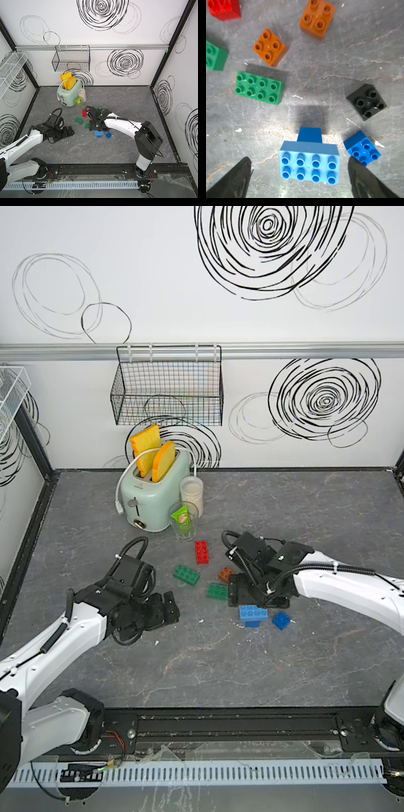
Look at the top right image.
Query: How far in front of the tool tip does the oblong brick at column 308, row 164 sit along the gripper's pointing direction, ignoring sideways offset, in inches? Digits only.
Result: 0.6
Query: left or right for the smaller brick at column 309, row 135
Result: right
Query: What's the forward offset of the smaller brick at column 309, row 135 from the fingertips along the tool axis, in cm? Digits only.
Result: 5.2
